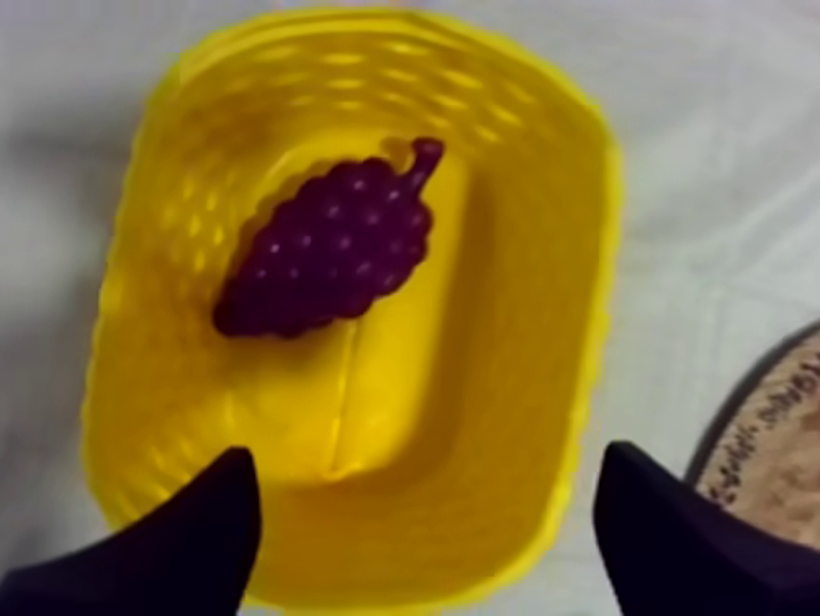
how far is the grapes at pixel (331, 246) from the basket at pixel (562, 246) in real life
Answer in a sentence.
A string stretched from the basket at pixel (562, 246) to the grapes at pixel (331, 246) would measure 3.9 in.

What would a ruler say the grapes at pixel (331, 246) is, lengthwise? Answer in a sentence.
The maximum extent of the grapes at pixel (331, 246) is roughly 5.0 in.

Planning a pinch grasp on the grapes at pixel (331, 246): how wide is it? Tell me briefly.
The width of the grapes at pixel (331, 246) is 2.4 in.

